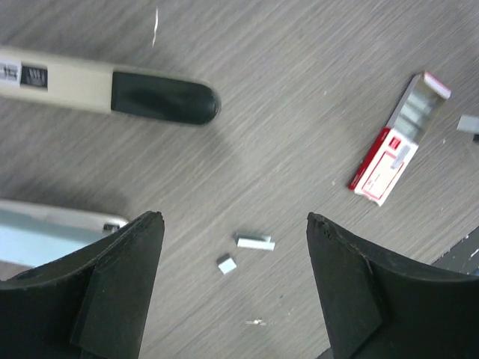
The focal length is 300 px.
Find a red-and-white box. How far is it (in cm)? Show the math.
Location: (393, 149)
Opposite edges: (364, 196), (436, 79)
Size in pixels = sqrt((436 - 364)^2 + (196 - 79)^2) = 137 px
Real size ≈ 12.3 cm
Depth = focal length * real size / size in pixels = 300 * 12.3 / 137 = 26.9 cm
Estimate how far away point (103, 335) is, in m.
0.08
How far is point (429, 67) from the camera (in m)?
0.27
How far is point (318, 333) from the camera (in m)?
0.34
